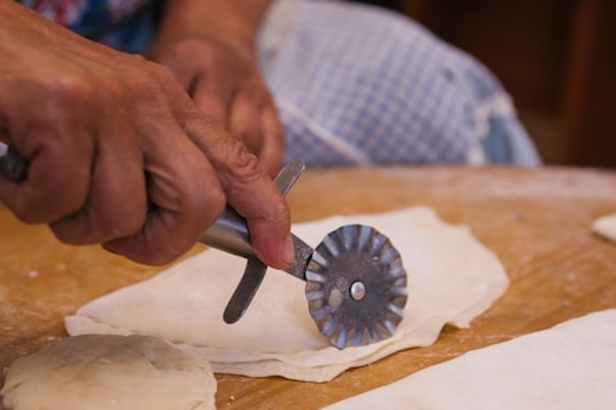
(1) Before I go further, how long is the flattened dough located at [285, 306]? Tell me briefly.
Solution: close to 18.8 cm
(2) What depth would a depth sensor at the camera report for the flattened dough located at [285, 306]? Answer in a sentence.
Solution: It's 61.8 cm away.
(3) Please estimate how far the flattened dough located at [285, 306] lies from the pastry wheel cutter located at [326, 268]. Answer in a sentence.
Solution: It comes to 4.8 cm.
